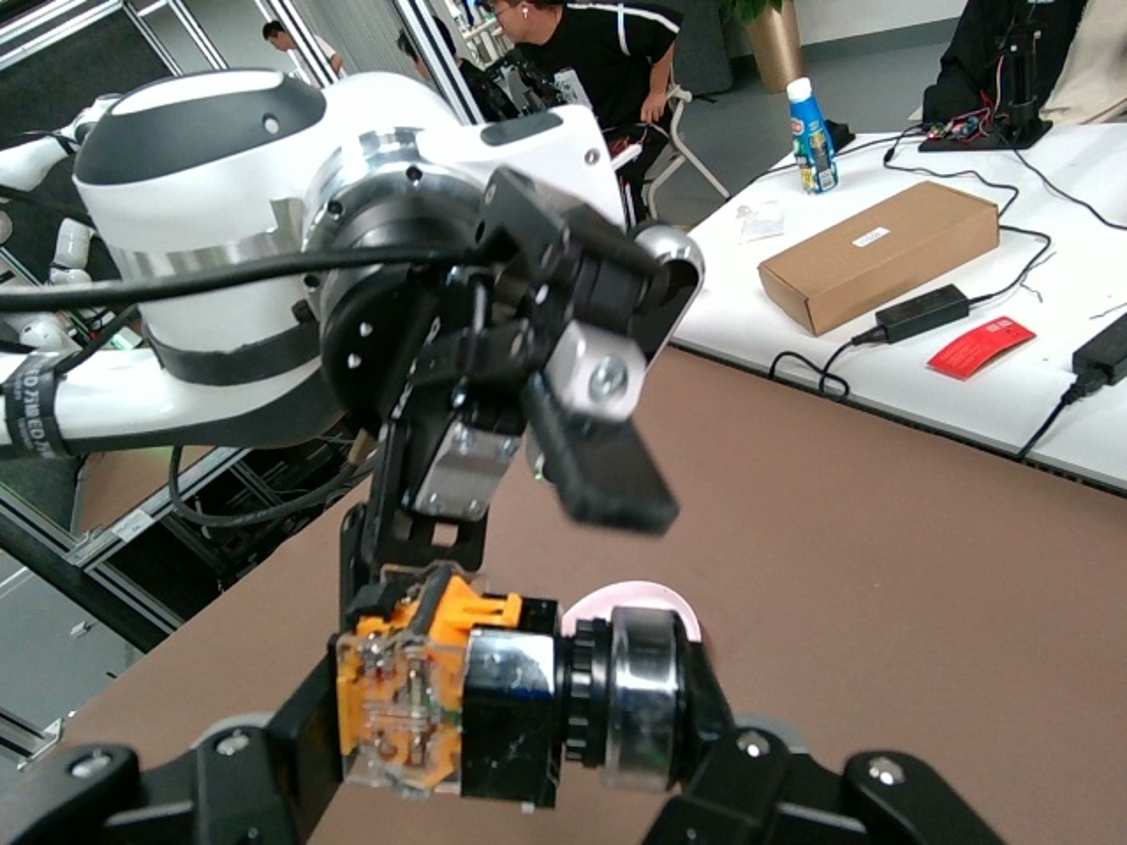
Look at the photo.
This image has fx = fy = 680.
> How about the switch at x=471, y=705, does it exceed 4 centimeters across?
No.
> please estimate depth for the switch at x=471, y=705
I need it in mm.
Around 123 millimeters.
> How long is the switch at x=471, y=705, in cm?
Around 3.1 centimeters.
